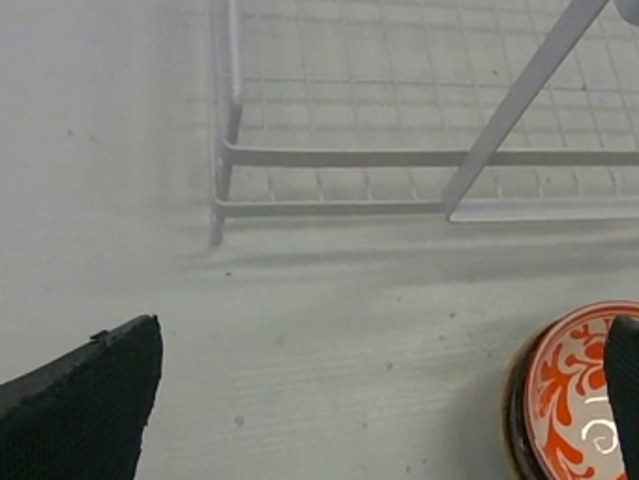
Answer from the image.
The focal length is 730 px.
point (177, 186) z distance from camera (millimeters) ... 431
point (349, 128) to point (165, 381) depth separation (millimeters) ... 82
point (441, 263) behind point (531, 460) (depth) (millimeters) ... 116
sensor-to-point (332, 374) distance (millimeters) ... 398
point (375, 77) camera distance (millimeters) ... 487
point (441, 263) ↔ point (177, 186) distance (millimeters) ... 160
Distance (point (349, 128), point (531, 460)) (millimeters) ... 237
